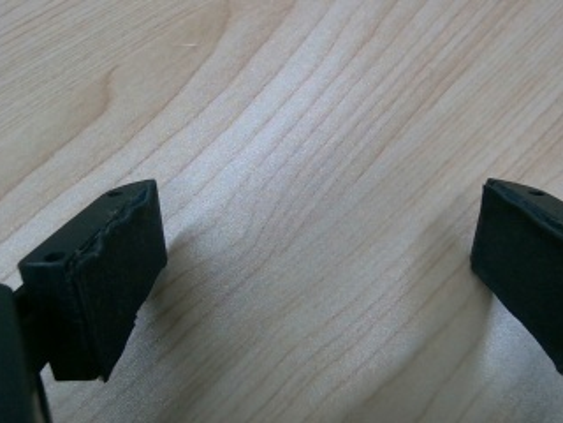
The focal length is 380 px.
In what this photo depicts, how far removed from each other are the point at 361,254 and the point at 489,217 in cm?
3.2

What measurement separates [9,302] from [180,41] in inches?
4.05

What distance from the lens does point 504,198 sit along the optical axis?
8.1cm

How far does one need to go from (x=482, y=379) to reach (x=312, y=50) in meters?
0.110

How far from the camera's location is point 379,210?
0.106 meters

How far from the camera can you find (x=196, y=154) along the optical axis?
0.115 meters

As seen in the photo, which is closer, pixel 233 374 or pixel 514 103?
pixel 233 374

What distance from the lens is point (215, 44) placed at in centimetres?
13.2

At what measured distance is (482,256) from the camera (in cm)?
9.2

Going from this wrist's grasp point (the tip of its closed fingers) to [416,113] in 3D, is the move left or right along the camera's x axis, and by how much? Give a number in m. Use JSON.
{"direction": "right", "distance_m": 0.029}

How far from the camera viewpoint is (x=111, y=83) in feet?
0.414

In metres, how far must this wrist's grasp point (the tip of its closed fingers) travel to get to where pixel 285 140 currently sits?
0.027

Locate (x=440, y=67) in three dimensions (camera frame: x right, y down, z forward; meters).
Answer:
(0.054, -0.048, 0.126)

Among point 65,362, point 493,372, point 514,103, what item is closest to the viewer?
point 65,362

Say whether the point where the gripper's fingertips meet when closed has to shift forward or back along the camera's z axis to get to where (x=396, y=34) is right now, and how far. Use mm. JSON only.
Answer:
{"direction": "forward", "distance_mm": 21}

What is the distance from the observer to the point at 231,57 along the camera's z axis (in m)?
0.130

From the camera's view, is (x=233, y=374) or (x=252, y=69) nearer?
(x=233, y=374)

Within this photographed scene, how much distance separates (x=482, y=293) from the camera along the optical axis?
9.7 cm

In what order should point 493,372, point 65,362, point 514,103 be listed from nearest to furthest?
point 65,362 → point 493,372 → point 514,103

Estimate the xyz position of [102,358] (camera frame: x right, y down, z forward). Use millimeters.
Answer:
(-31, 26, 68)

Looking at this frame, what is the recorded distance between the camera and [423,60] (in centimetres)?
12.8

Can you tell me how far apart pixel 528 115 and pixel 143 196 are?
11.7cm

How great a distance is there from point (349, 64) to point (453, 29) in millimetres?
41

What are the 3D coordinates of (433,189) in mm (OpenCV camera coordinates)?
(44, -6, 109)

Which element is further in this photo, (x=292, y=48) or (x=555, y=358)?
(x=292, y=48)

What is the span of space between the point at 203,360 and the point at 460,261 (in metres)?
0.071

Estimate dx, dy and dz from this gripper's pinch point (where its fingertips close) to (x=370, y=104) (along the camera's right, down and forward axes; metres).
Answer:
(0.015, -0.036, 0.009)
